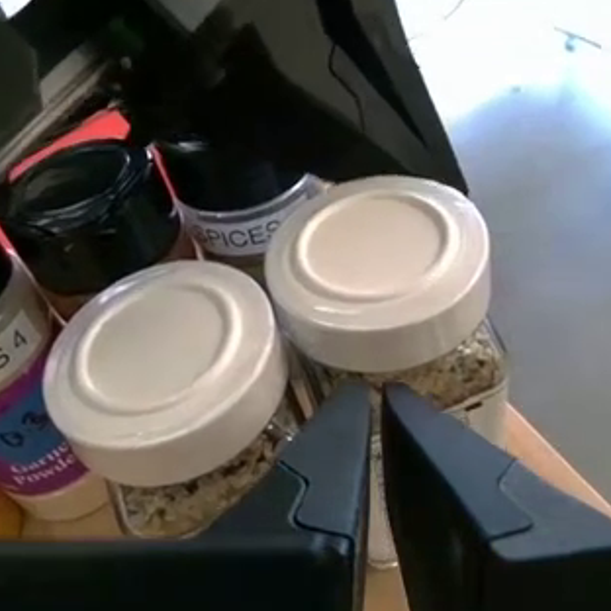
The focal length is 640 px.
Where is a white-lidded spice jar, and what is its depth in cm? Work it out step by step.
Position in the image: (378, 249)
Opposite edges: (287, 332), (489, 304)
Size in the image = √((489 - 287)² + (332 - 304)²) = 204 px
Real size ≈ 3.8 cm
Distance = focal length · real size / size in the image = 640 · 3.8 / 204 = 11.9 cm
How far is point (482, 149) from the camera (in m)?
1.743
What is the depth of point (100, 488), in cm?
21.3
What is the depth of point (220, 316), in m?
0.118
